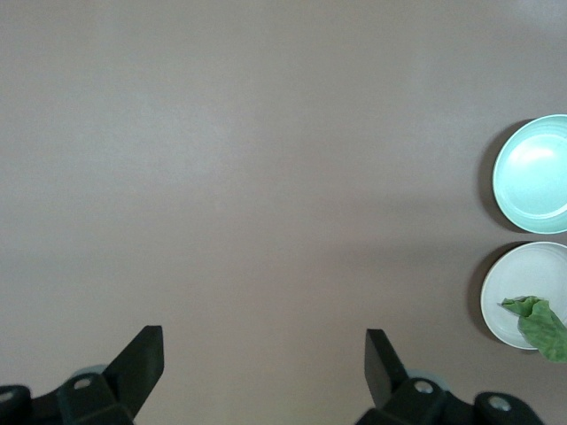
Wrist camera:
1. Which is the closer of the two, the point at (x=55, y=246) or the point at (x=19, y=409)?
point at (x=19, y=409)
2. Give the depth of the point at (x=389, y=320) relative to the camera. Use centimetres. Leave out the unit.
62.7
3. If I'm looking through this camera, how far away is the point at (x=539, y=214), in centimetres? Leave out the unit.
59.1
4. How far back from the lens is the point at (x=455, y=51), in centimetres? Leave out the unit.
56.3
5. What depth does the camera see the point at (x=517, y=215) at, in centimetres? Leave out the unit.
58.4
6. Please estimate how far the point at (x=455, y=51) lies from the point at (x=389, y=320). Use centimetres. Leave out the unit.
47.6
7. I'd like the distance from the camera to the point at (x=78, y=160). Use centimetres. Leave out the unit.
58.8
